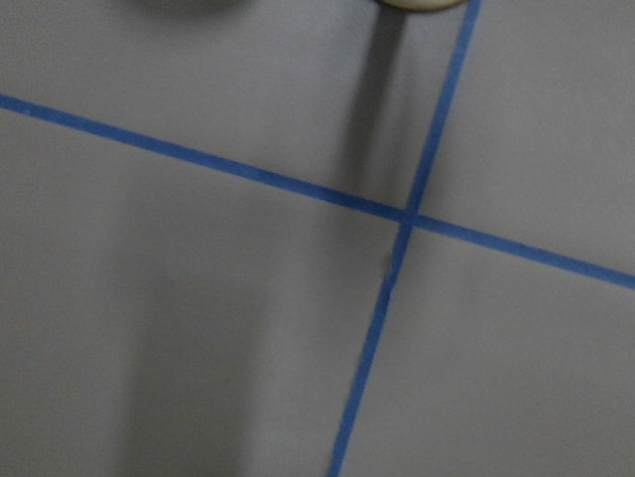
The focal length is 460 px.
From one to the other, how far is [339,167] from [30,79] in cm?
23.2

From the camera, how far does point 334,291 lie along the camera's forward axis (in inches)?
13.12

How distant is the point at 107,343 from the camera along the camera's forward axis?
1.080 ft

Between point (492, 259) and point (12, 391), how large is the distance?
359 millimetres

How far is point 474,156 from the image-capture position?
0.335 metres

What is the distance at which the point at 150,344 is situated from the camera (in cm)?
33.0

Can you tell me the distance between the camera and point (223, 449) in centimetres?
33.2

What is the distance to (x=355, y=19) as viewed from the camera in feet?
1.093

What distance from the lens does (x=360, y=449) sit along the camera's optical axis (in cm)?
33.4

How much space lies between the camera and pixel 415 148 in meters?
0.334

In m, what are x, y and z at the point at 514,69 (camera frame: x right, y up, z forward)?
(0.143, 0.123, 0.335)

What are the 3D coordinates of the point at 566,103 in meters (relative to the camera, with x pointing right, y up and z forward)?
(0.182, 0.098, 0.336)

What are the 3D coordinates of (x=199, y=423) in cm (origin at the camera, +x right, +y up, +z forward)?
(-8.6, -13.5, 33.1)

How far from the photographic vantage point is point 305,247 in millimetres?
333

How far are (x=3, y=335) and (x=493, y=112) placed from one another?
15.28 inches

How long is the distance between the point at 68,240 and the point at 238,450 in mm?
194

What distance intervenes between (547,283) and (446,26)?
0.202m

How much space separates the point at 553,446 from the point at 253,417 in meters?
0.221
